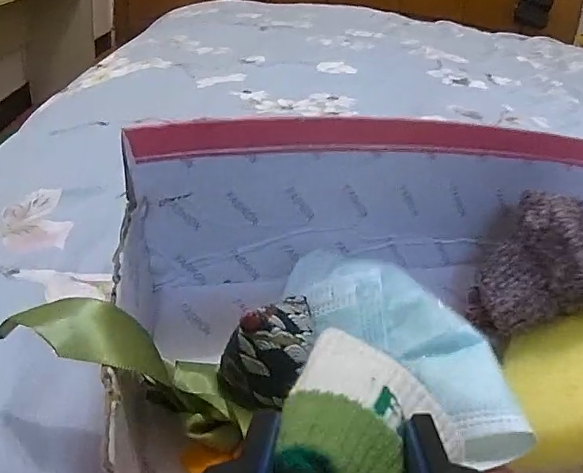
Which is the more faraway one, the yellow sponge at pixel column 572, row 394 or the open box at pixel column 382, row 139? open box
Which is the more faraway one, the spot at column 263, row 422 or the green ribbon at pixel column 106, row 339? green ribbon at pixel column 106, row 339
Which is the more faraway one, the light blue cloth at pixel column 422, row 339 or the bed at pixel column 319, row 70? bed
Which is the more faraway one, the spot at column 429, row 230 or the patterned dark pouch at pixel column 264, row 354? spot at column 429, row 230
